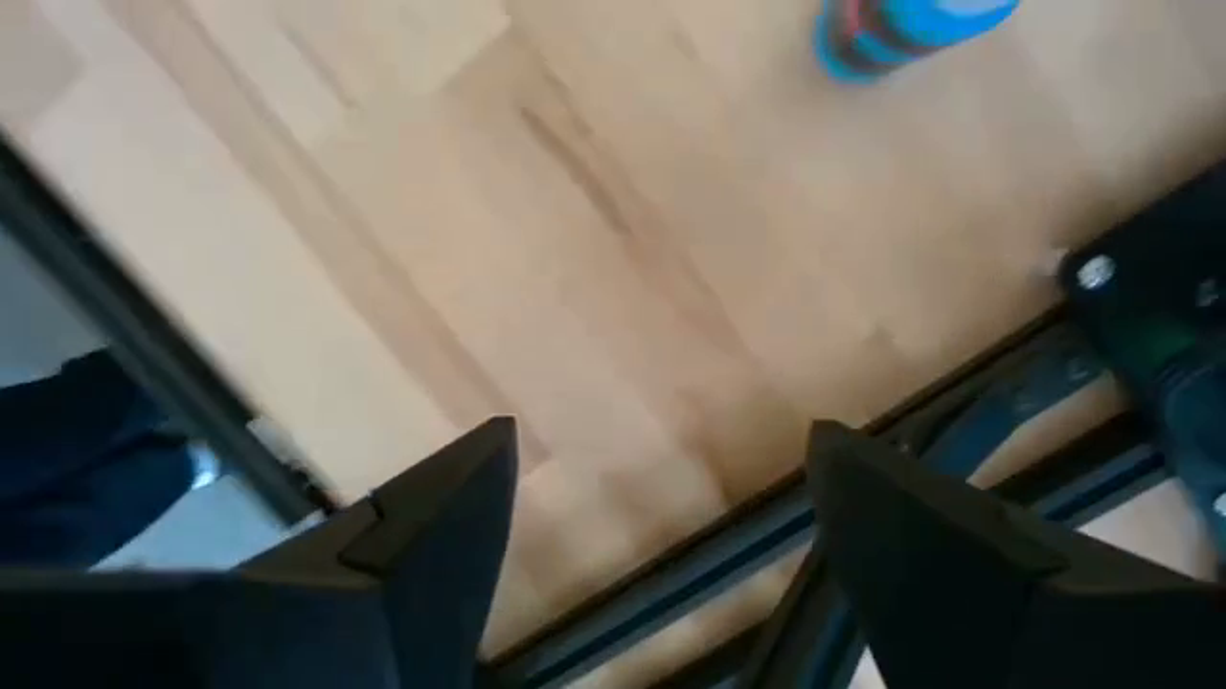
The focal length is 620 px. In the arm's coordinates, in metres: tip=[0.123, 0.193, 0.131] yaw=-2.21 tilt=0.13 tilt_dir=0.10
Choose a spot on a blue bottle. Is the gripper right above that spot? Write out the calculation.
Blue bottle: pixel (874, 35)
Where the gripper would land: (668, 293)
Error right in the image ≈ 0.055 m
Error up in the image ≈ 0.085 m
Image right, in the arm's axes = (cos(yaw), sin(yaw)) = (cos(-2.21), sin(-2.21)) = (-0.597, -0.803)
Image up, in the arm's axes = (-sin(yaw), cos(yaw)) = (0.803, -0.597)
Move = error right × image right + error up × image up = 0.055 × (-0.597, -0.803) + 0.085 × (0.803, -0.597) = (0.035, -0.095) m
Goal = tip + move = (0.123, 0.193) + (0.035, -0.095) = (0.158, 0.098) m
Distance to move = √(0.035² + (-0.095)²) = 0.101 m
Lined up (within 0.02 m)? 0.101 ≥ 0.02, so no
